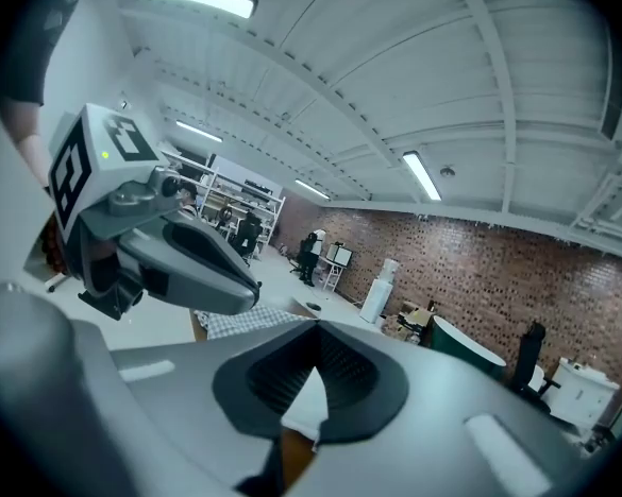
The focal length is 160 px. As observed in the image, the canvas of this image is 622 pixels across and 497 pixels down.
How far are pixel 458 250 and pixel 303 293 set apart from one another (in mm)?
3214

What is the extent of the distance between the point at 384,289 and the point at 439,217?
1.930m

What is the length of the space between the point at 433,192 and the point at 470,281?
1.702 m

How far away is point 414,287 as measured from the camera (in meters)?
2.820

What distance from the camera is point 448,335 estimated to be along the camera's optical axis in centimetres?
166.1

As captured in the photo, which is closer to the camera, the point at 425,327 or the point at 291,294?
the point at 425,327

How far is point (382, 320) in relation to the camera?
2809 millimetres

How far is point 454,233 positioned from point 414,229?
34.14 inches

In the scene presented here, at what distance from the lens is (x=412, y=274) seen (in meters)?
2.933

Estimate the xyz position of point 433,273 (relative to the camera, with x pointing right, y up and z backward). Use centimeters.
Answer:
(232.7, -50.7, -260.3)

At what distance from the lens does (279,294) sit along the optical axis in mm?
2866

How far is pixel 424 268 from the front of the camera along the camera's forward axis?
108.72 inches

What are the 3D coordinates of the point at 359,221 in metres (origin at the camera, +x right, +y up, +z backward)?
(1.392, 0.771, -4.432)

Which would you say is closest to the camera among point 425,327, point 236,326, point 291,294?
point 236,326

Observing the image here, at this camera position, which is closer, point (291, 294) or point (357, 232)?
point (291, 294)

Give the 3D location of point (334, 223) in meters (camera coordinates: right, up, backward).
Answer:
(0.770, 0.826, -5.253)

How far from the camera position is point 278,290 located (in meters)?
3.046

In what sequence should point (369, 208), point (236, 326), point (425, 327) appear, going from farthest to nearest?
point (369, 208) → point (425, 327) → point (236, 326)

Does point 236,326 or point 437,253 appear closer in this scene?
point 236,326

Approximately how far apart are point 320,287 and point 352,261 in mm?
1090

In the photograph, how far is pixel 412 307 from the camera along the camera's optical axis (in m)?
2.432

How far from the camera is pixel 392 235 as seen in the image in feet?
11.560

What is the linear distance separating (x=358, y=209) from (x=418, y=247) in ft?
7.071
